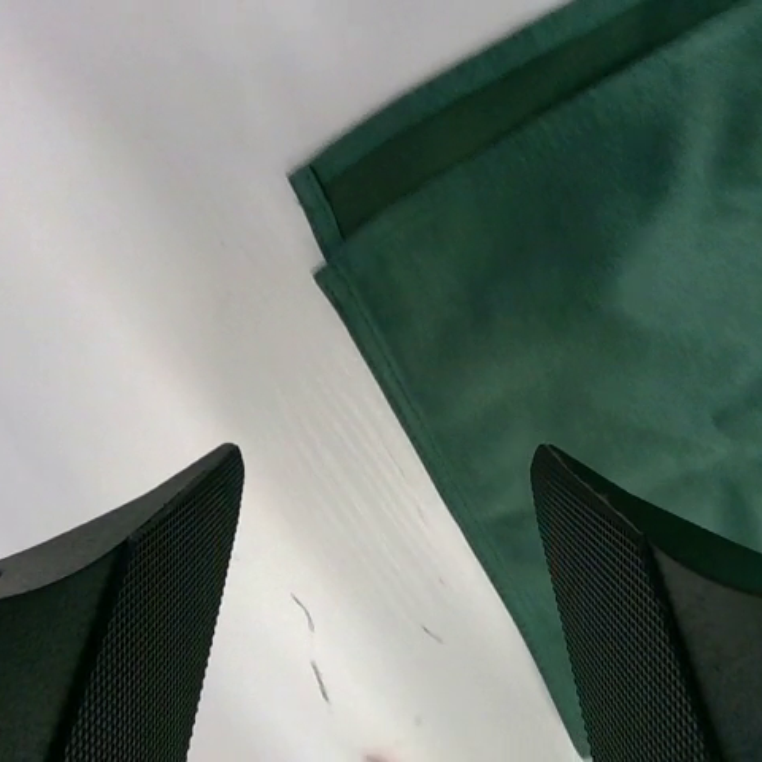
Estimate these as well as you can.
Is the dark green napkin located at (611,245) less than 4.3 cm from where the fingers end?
no

